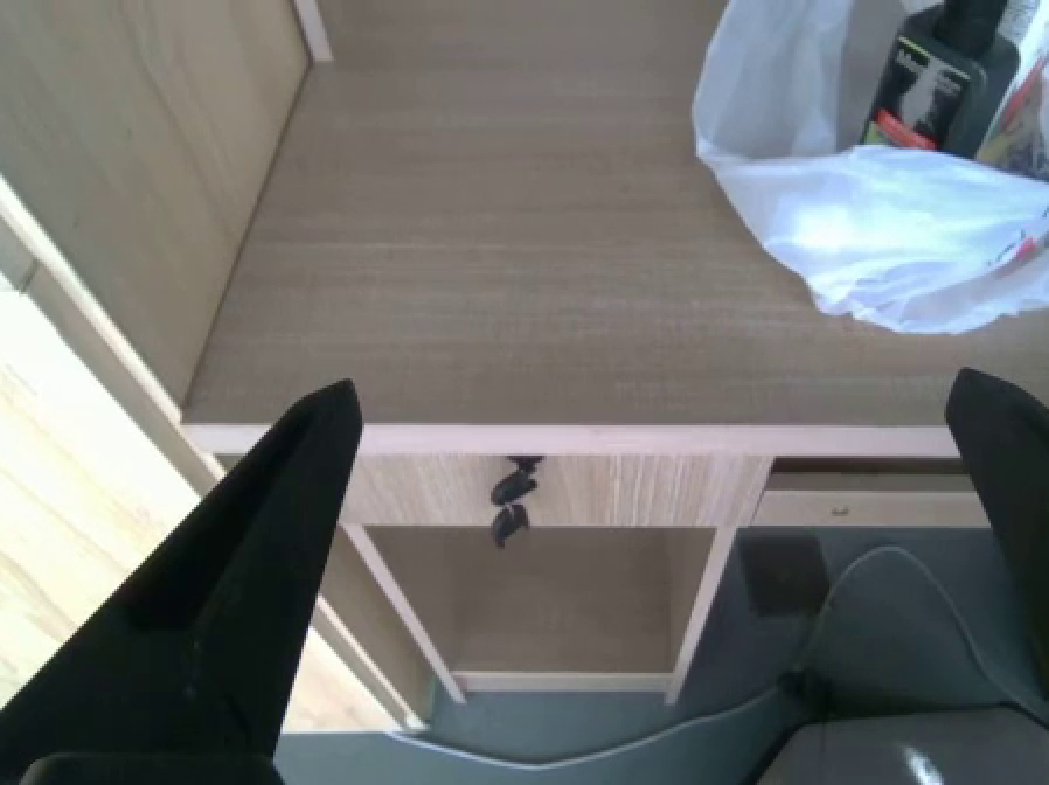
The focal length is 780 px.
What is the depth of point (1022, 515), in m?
0.109
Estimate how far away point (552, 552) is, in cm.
99.9
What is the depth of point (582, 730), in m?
0.978
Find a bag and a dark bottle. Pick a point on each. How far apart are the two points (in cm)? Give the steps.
Bag: at (935, 244), depth ≈ 38.2 cm
Dark bottle: at (949, 66), depth ≈ 40.6 cm
Gap across the image ≈ 10.2 cm
Depth gap = 40.6 − 38.2 = 2.4 cm
Total distance = √(gap across the image² + depth gap²) = √(10.2² + 2.4²) = 10.5 cm
